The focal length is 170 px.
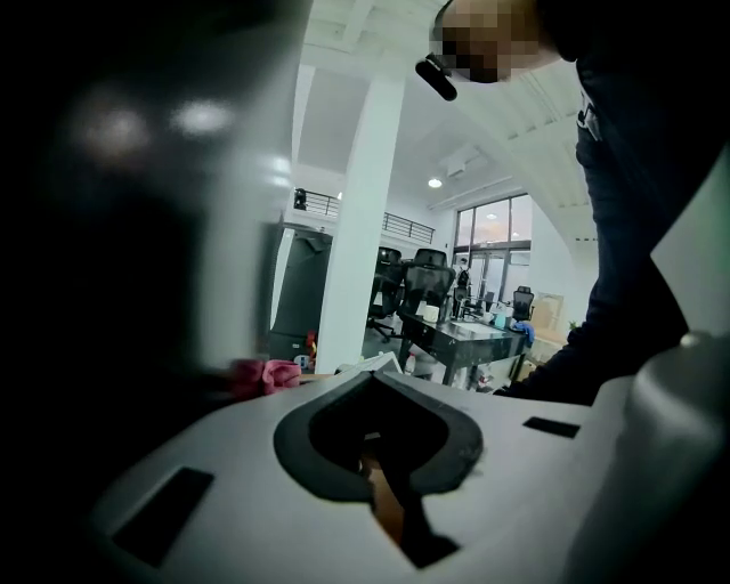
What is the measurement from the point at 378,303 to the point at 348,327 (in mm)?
1170

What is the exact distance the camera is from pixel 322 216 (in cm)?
617.0

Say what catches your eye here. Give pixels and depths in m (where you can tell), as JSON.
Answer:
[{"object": "cloth", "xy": [268, 373]}, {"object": "fridge", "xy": [115, 227]}, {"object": "white pillar", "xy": [358, 217], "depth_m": 0.821}]

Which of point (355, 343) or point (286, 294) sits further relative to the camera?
point (286, 294)

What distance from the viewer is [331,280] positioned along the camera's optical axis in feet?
2.682

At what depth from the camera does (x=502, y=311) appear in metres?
1.283

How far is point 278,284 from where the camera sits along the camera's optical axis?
45.54 inches

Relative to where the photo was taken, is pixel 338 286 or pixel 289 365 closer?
pixel 289 365

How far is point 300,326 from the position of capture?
1231mm

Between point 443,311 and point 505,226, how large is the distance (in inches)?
213.76

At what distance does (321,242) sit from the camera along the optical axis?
1214 mm

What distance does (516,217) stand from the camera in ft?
14.524

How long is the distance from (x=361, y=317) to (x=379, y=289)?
1.131 metres

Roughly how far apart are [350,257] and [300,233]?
22.71 inches

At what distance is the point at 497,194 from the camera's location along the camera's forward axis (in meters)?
4.722

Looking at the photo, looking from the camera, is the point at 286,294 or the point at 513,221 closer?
the point at 286,294

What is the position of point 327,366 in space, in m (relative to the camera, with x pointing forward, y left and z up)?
(0.870, 0.228, -0.435)

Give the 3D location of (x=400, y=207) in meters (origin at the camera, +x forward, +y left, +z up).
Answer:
(6.985, -1.329, 3.431)
